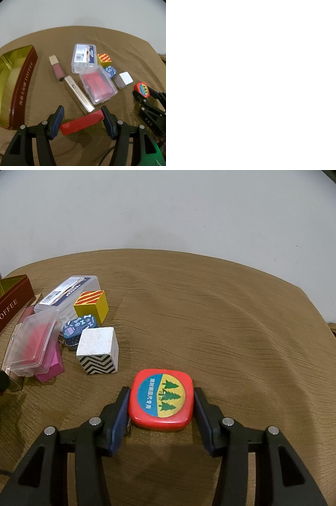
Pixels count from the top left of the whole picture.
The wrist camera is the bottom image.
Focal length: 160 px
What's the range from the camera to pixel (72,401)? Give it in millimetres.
Around 112 millimetres.
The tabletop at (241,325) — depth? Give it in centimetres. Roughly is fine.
It's about 19 centimetres away.
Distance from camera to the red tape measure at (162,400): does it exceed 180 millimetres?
Nope
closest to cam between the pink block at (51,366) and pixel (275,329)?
The closer one is the pink block at (51,366).
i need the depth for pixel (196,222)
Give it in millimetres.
Roughly 334 millimetres.
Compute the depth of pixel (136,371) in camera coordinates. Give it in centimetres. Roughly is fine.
Around 14 centimetres.
